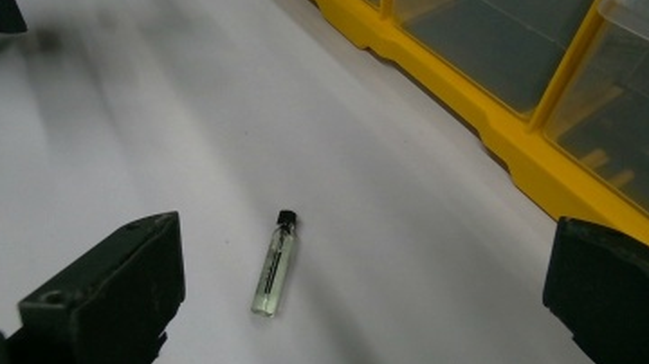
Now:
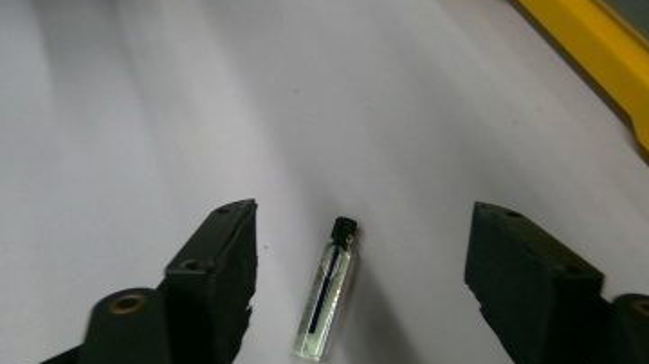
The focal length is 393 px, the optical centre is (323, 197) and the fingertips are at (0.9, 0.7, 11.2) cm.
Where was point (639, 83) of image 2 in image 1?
[474, 106]
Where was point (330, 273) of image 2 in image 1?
[280, 247]
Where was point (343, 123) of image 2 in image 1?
[282, 150]
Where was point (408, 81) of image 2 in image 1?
[329, 121]
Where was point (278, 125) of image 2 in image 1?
[233, 156]
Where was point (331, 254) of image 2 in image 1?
[279, 235]
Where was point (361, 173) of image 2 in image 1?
[297, 182]
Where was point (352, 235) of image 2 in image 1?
[293, 222]
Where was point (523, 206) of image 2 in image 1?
[418, 195]
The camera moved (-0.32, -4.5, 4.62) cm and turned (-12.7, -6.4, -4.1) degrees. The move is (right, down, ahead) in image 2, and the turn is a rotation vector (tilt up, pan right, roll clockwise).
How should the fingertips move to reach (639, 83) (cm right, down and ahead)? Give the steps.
In image 1: (474, 106)
Lens distortion: small
With the camera's turn undone = (474, 106) rotated by (12.7, 6.4, 4.1) degrees = (552, 14)
Parallax in x = 552 - 639 = -87 px
Pixels from centre = 552 - 323 = 229 px
Depth = (focal length * move right - pixels from centre * move ahead) / parallax = (393 * (-0.32) - 229 * 4.62) / (-87) = (-125.76 - 1057.98) / (-87) = -1183.74 / (-87) = 13.6 cm
Right of the camera = (x - centre x) * depth / focal length = (639 - 323) * 13.6 / 393 = 10.9 cm
Down from the camera = (y - centre y) * depth / focal length = (83 - 197) * 13.6 / 393 = -3.9 cm
Offset = (right, down, depth) - fingertips = (10.9, -3.9, 13.6) - (0.9, 0.7, 11.2) = (10.0, -4.6, 2.4) cm
Would the fingertips close on that exact spot? no
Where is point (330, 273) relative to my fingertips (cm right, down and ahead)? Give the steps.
In image 1: (280, 247)
Lens distortion: small
With the camera's turn undone = (280, 247) rotated by (12.7, 6.4, 4.1) degrees = (324, 158)
Parallax in y = 158 - 273 = -115 px
Pixels from centre = 158 - 197 = -39 px
Depth = (focal length * move down - pixels from centre * move ahead) / parallax = (393 * (-4.5) - (-39) * 4.62) / (-115) = (-1768.5 - (-180.18)) / (-115) = -1588.32 / (-115) = 13.8 cm
Right of the camera = (x - centre x) * depth / focal length = (330 - 323) * 13.8 / 393 = 0.2 cm
Down from the camera = (y - centre y) * depth / focal length = (273 - 197) * 13.8 / 393 = 2.7 cm
Offset = (right, down, depth) - fingertips = (0.2, 2.7, 13.8) - (0.9, 0.7, 11.2) = (-0.7, 2.0, 2.6) cm
Would the fingertips close on that exact spot? no
